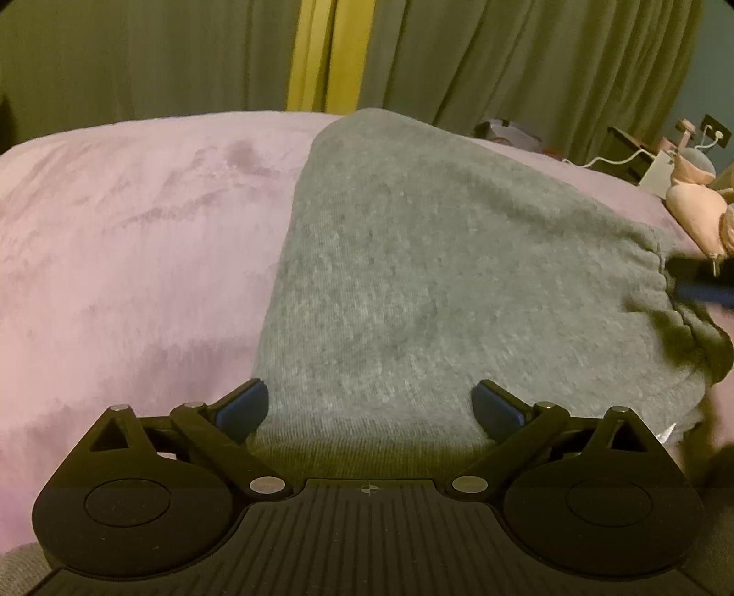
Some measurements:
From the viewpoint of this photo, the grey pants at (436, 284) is 6.5 inches away.
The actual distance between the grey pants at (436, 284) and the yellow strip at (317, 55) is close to 39.5 inches.
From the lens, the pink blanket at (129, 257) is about 7.7 inches away.
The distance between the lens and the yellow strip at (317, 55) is 31.7 inches.
